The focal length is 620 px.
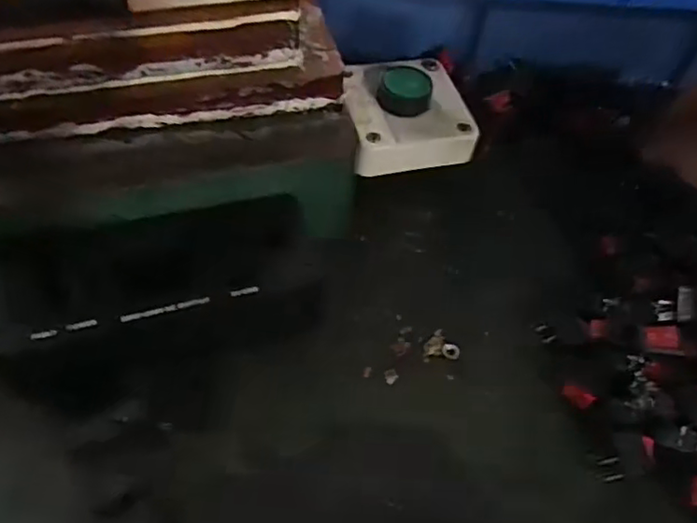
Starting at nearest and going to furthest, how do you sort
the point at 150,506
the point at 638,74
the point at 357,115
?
the point at 150,506 < the point at 357,115 < the point at 638,74

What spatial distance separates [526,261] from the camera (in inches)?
13.59

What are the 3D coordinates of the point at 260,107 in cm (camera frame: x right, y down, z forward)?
(-4.3, -7.6, 30.7)

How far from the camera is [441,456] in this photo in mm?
282

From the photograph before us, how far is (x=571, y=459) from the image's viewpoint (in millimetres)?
280

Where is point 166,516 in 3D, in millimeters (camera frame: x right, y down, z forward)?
(-75, 105, 256)

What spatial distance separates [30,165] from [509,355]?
0.805 ft

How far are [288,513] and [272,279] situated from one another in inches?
4.09

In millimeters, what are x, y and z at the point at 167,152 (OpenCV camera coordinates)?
(-86, -52, 297)

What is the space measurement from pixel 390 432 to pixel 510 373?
2.65 inches

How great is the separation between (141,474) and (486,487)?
0.148 meters

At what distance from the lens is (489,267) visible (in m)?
0.344

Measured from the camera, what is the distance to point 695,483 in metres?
0.271

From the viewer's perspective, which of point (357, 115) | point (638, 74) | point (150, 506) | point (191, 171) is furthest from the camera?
point (638, 74)

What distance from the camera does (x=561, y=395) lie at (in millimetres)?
299

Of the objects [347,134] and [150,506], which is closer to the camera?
[150,506]

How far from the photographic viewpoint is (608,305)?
317 millimetres

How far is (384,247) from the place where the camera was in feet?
1.149

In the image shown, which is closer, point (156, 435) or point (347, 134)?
point (156, 435)

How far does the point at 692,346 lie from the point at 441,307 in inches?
4.78

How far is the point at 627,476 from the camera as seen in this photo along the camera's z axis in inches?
10.83

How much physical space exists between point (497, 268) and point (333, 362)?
10.7 centimetres
